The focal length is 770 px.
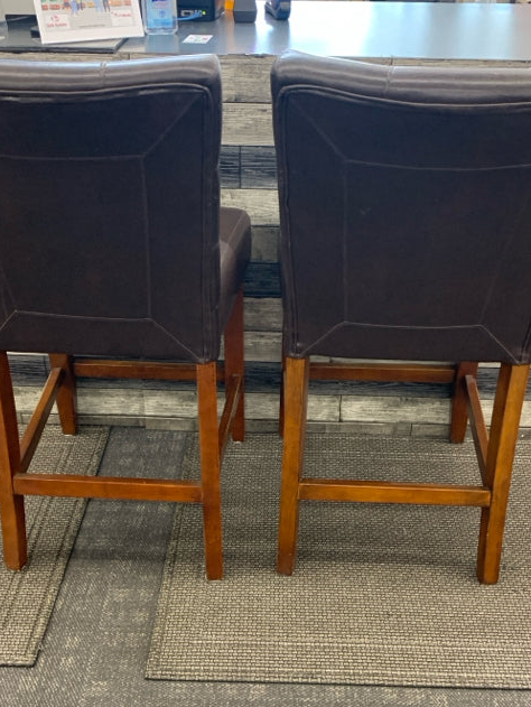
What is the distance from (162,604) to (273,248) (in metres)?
0.87

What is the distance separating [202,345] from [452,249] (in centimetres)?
46

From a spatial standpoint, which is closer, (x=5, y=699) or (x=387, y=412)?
(x=5, y=699)

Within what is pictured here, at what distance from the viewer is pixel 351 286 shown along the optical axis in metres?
1.31

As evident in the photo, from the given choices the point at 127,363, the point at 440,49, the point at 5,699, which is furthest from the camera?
the point at 127,363

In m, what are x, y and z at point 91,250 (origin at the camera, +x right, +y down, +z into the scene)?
(-0.28, -0.17, 1.27)

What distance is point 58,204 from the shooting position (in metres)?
1.22

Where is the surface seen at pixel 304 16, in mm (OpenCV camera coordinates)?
(96, -840, 1994)

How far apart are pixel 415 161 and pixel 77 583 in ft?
3.59

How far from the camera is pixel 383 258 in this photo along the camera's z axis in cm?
126

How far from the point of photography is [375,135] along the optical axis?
112 centimetres

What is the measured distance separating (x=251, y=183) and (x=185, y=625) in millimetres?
994

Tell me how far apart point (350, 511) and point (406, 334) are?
0.62 metres

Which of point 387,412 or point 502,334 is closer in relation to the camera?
point 502,334

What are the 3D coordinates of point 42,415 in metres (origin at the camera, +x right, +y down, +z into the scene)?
(-0.51, 0.14, 1.75)

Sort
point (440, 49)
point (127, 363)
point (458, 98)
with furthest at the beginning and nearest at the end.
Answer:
1. point (127, 363)
2. point (440, 49)
3. point (458, 98)

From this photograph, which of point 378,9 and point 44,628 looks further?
point 378,9

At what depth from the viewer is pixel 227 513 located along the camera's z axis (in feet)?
5.96

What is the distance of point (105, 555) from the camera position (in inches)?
66.5

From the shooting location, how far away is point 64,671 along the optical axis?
1405mm

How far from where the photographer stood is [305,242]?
127cm

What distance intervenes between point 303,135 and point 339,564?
95 centimetres

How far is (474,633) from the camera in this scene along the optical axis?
1503 millimetres
